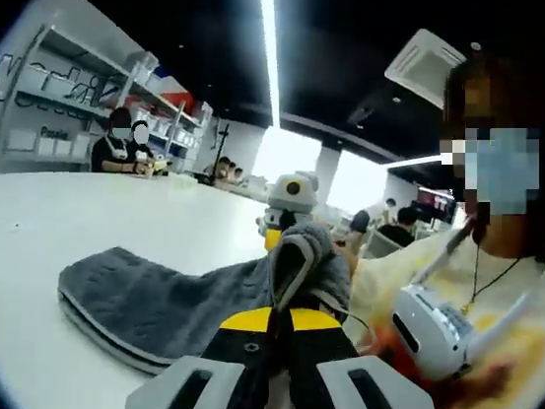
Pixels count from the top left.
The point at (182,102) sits 3.3 m from the camera.
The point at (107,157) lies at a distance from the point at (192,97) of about 4.1 m.
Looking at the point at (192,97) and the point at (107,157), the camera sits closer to the point at (107,157).
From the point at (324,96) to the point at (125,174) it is 3.7 m.
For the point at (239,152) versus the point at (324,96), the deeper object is the point at (239,152).
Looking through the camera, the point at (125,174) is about 1.2 m away.
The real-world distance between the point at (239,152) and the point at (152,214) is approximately 5.7 m.
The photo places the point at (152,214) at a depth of 0.6 m.
